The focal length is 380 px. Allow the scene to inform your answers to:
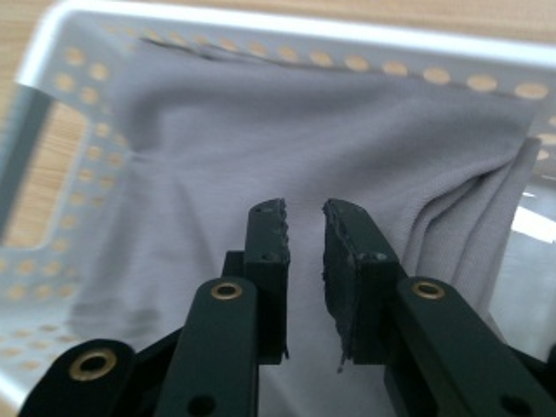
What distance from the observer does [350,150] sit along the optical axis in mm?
165

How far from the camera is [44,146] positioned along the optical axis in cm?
27.7

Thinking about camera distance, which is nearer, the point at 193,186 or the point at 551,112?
the point at 551,112

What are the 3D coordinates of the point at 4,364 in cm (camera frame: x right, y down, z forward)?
(-11.9, 6.8, 16.1)

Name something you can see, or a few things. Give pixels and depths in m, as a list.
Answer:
- grey cloth (297, 164): 0.177 m

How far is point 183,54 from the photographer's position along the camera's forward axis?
0.183 meters

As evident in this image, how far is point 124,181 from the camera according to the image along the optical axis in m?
0.223

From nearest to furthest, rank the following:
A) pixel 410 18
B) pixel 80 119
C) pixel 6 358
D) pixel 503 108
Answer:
1. pixel 503 108
2. pixel 6 358
3. pixel 410 18
4. pixel 80 119

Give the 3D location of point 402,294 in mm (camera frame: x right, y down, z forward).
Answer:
(23, 16, 71)

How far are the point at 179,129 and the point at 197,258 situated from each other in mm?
70

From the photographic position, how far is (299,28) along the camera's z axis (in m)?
0.130

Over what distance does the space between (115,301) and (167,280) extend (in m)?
0.036

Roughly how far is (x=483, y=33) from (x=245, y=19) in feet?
0.386

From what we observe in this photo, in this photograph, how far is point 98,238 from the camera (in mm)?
219

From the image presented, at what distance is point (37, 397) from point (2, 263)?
0.573 ft

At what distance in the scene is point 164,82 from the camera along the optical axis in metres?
0.189

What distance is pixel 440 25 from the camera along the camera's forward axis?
0.187m

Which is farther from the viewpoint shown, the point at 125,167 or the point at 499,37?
the point at 125,167
